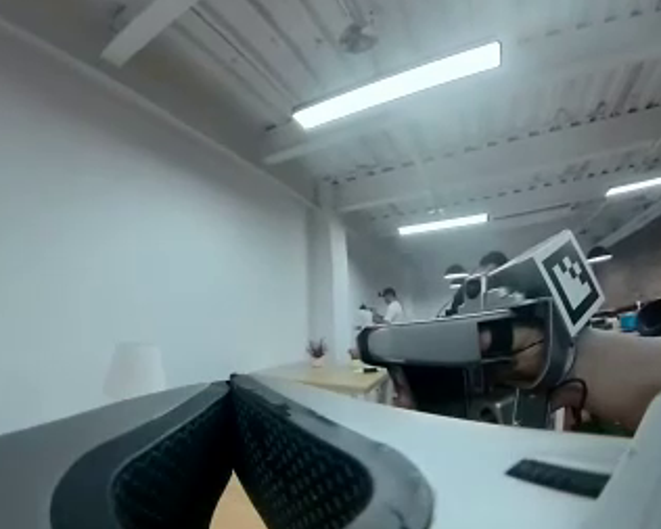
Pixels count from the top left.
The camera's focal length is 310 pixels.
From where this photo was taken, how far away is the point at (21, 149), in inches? 33.3 in
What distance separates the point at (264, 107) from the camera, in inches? 80.6 in
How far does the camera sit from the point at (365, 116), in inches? 80.7 in
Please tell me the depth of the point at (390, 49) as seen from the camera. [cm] 161.9 cm
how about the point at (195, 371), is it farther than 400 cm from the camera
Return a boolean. False
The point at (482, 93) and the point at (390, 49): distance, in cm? 87.7 cm
